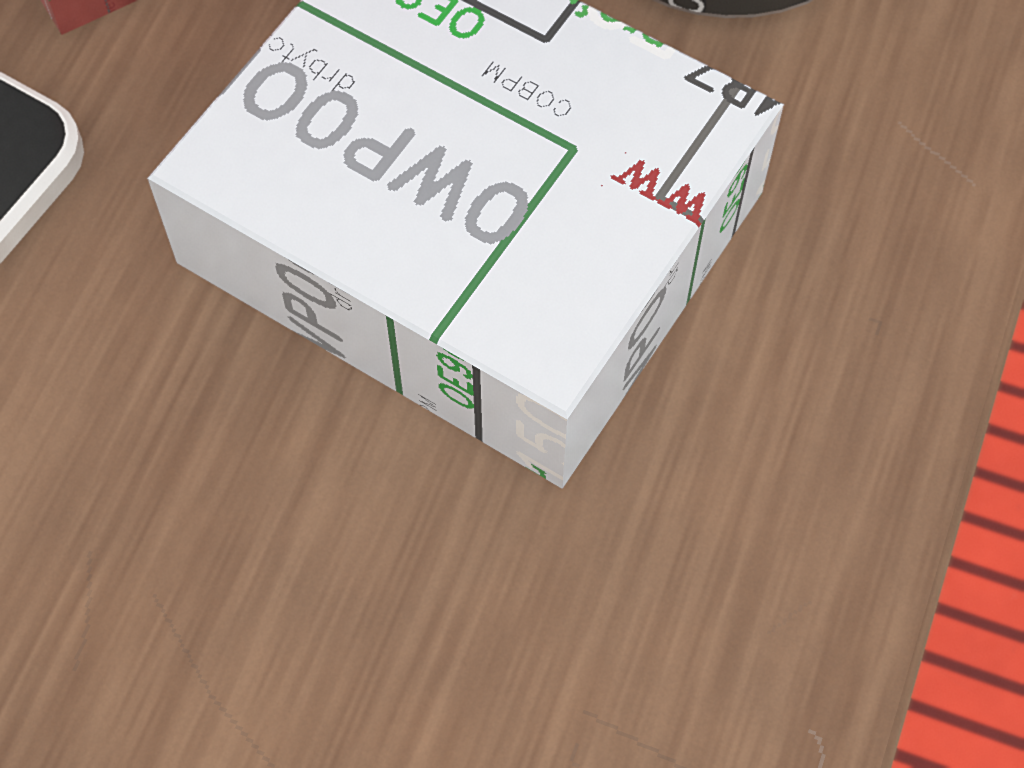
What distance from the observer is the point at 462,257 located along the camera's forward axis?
295mm

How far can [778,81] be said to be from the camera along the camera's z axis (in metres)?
0.349

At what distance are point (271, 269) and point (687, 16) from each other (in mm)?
110

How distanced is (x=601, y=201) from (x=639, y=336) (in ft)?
0.080

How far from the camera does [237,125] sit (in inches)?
12.09

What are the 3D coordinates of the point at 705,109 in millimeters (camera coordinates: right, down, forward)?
(35, -49, 309)

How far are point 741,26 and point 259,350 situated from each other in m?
0.121

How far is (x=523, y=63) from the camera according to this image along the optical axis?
313 mm

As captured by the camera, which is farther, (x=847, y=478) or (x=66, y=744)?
(x=847, y=478)

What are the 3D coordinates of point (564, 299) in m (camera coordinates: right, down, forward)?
(0.009, -0.014, 0.292)

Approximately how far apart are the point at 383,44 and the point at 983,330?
0.124 metres

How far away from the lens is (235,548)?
0.305 m

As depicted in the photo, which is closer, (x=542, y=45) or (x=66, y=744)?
(x=66, y=744)

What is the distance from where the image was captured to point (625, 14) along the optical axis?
0.357 meters

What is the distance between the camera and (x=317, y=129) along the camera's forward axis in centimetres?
30.7

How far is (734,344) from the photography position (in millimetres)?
323

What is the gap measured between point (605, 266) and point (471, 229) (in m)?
0.024

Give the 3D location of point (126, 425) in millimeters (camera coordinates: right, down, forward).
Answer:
(-71, 8, 316)

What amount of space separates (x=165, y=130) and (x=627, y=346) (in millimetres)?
110

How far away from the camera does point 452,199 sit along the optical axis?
30.0 cm
